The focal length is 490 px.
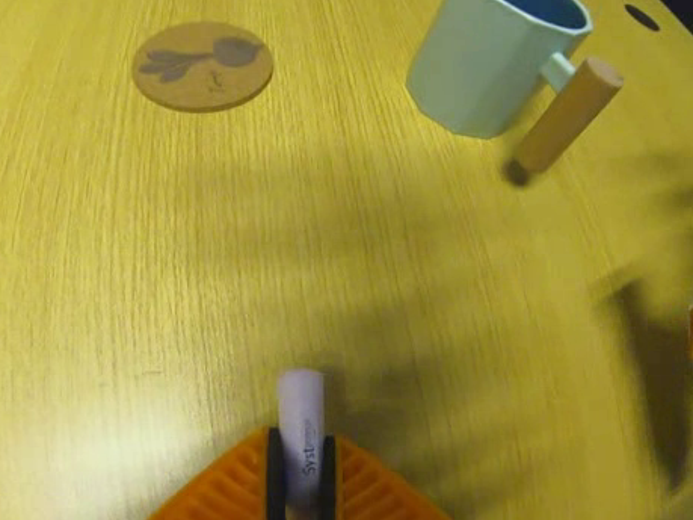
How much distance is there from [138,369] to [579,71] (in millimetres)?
240

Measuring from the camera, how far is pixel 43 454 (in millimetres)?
150

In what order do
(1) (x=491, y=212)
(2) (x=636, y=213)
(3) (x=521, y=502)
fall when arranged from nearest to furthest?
(3) (x=521, y=502)
(1) (x=491, y=212)
(2) (x=636, y=213)

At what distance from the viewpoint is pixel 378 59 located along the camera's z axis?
0.294m

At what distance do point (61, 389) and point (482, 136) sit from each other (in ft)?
0.896

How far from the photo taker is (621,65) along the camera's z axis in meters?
0.396

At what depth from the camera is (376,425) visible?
0.192 metres

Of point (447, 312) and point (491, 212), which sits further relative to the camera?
point (491, 212)

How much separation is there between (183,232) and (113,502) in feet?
0.449

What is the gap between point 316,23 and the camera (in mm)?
300

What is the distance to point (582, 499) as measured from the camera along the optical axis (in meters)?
0.198

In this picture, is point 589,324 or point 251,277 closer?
point 251,277

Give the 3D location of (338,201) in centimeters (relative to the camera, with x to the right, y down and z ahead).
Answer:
(-0.4, -3.3, 23.7)

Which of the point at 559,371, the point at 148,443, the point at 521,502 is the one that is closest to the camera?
the point at 148,443

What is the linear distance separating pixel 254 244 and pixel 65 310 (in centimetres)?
9.1

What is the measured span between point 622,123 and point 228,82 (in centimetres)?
31.7

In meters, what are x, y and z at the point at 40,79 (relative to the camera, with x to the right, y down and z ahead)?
(-0.180, -0.122, 0.226)

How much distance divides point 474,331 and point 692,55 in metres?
0.641

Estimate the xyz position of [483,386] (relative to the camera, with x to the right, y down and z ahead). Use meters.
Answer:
(0.065, 0.067, 0.213)

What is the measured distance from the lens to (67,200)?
0.200 meters

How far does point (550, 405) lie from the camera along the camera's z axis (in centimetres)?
21.6

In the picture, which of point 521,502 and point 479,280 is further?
point 479,280

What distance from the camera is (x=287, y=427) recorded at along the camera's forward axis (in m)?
0.144
